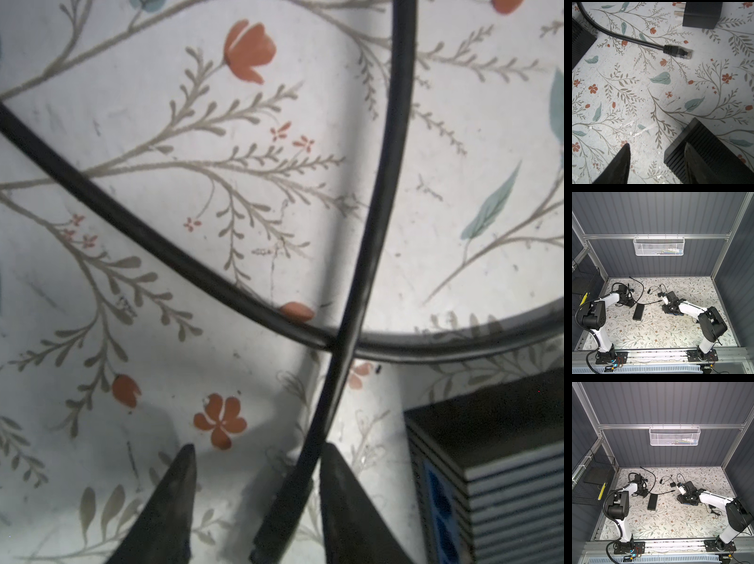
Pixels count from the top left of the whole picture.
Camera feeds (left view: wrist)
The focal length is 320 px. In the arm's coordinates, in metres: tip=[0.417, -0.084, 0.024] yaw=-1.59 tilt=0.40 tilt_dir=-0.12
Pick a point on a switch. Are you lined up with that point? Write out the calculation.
Switch: pixel (551, 464)
Where the gripper would land: (252, 444)
Offset right in the picture ≈ 0.077 m
Offset up in the picture ≈ 0.007 m (measured in the arm's xy plane; from this camera angle, the point appears below the landing spot)
Picture right, in the arm's axes = (cos(yaw), sin(yaw)) = (cos(-1.59), sin(-1.59)) = (-0.019, -1.000)
Picture up, in the arm's axes = (-sin(yaw), cos(yaw)) = (1.000, -0.019)
Move = offset right · picture right + offset up · picture up = 0.077 · (-0.019, -1.000) + 0.007 · (1.000, -0.019) = (0.006, -0.077) m
Target = tip + move = (0.417, -0.084) + (0.006, -0.077) = (0.423, -0.161) m
Length of the move = √(0.006² + (-0.077)²) = 0.077 m
Lined up (within 0.02 m)? 0.077 ≥ 0.02, so no
